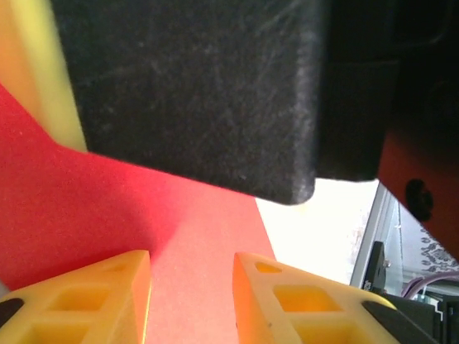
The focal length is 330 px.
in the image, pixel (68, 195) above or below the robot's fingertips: above
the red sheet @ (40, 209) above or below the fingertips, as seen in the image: above
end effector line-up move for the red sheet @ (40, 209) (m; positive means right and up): [-0.037, +0.024]
